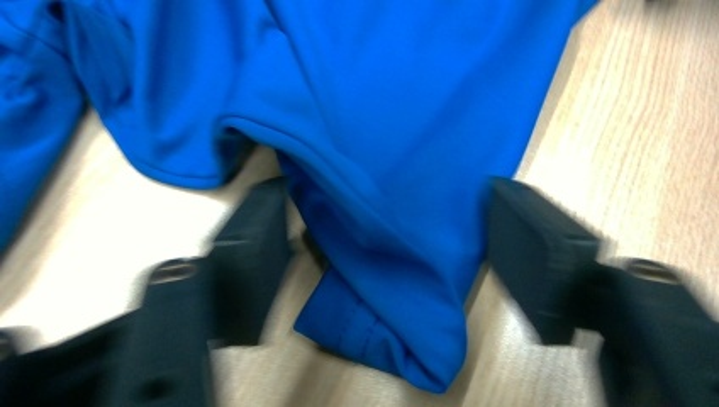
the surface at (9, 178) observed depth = 106 mm
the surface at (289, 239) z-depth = 93 mm
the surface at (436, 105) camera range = 107 mm
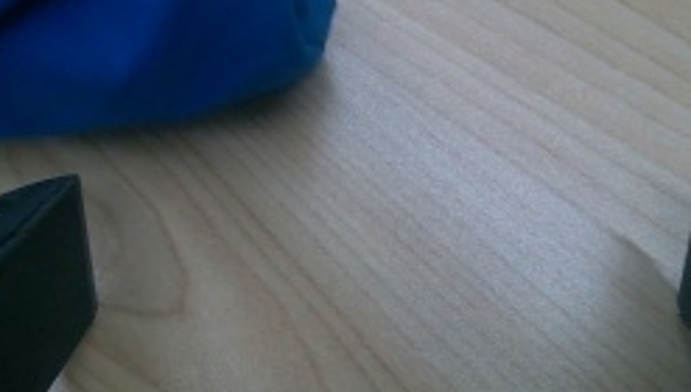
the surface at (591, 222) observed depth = 104 mm
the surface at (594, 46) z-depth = 118 mm
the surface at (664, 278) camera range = 101 mm
